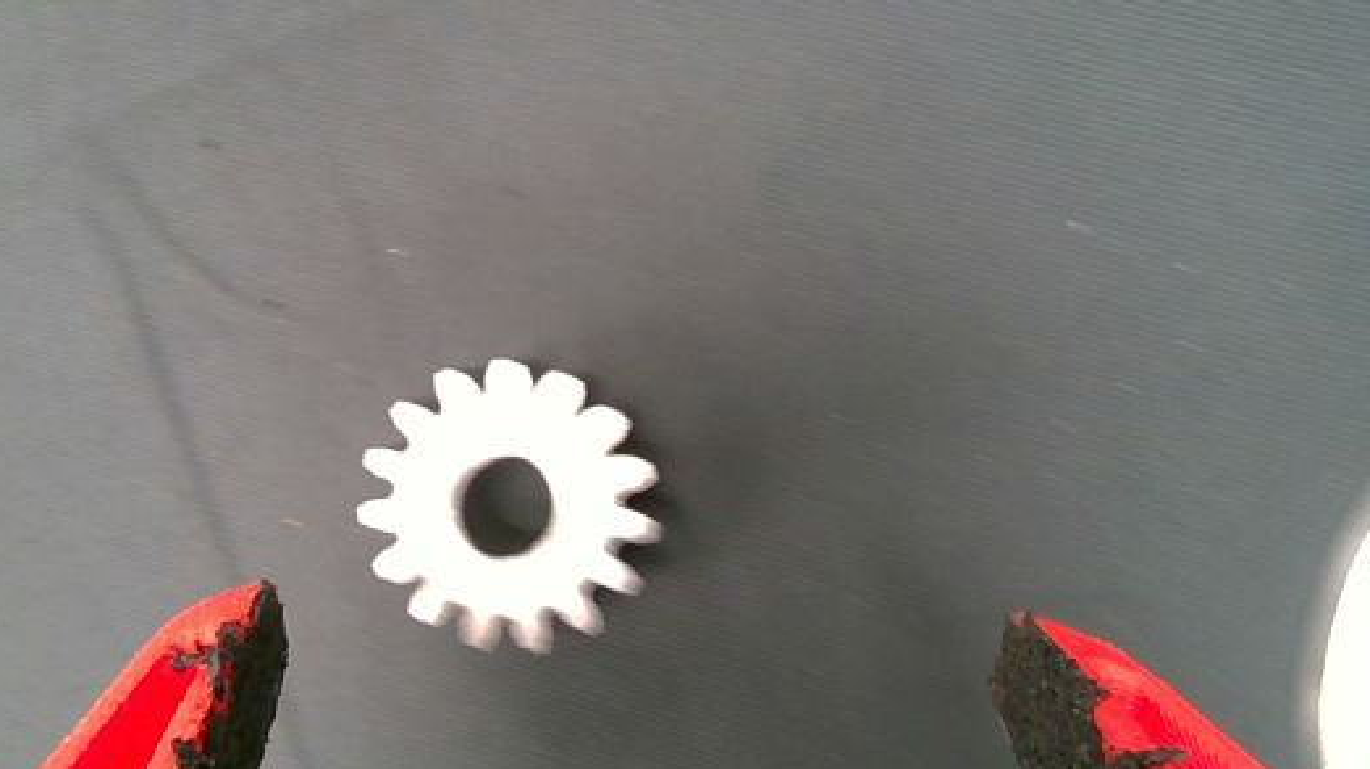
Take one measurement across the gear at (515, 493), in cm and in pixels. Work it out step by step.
Actual size ≈ 3.7 cm
Edges: (460, 610), (571, 375)
Size in the image = √((571 − 460)² + (610 − 375)²) = 260 px
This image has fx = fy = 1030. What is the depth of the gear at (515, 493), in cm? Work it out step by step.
Depth = focal length × actual size / size in the image = 1030 × 3.7 / 260 = 14.7 cm
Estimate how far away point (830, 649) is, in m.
0.161
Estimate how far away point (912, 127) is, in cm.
15.6
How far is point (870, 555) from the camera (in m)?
0.160
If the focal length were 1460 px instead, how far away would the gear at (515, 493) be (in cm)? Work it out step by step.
Depth = focal length × actual size / size in the image = 1460 × 3.7 / 260 = 20.8 cm
